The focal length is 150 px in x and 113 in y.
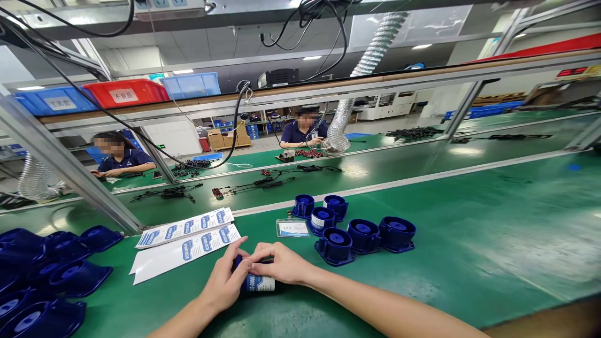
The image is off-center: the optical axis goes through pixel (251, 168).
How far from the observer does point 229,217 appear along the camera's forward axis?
1.774ft

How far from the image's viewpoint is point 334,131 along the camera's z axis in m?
0.84

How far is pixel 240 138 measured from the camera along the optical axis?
4.19 metres

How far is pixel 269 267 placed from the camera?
0.28 m

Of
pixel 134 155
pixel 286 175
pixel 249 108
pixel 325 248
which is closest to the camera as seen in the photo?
pixel 325 248

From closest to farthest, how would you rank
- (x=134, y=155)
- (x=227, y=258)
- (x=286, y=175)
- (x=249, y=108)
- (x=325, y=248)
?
(x=227, y=258)
(x=325, y=248)
(x=249, y=108)
(x=286, y=175)
(x=134, y=155)

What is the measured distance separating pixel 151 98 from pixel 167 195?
0.65 meters

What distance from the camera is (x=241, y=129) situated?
4.14 metres

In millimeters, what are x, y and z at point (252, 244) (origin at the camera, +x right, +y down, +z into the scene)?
(4, 298, 434)

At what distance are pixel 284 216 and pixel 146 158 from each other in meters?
1.43

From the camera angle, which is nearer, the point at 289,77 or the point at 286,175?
the point at 289,77

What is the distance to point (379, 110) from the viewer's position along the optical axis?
5.46 m

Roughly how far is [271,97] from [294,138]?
1147mm

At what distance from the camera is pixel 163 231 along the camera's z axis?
51.9 cm

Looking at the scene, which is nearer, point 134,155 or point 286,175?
point 286,175

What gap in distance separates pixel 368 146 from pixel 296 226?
1236mm

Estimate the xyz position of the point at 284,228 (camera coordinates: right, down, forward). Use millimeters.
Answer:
(108, 258, 476)

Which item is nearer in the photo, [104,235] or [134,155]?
[104,235]

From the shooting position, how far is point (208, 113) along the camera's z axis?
0.49 meters

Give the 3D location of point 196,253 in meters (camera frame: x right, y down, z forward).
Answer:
(-0.160, 0.331, 0.430)

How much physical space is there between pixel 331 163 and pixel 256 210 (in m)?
0.72

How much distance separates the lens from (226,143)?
4308mm

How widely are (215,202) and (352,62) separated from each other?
1.14 metres
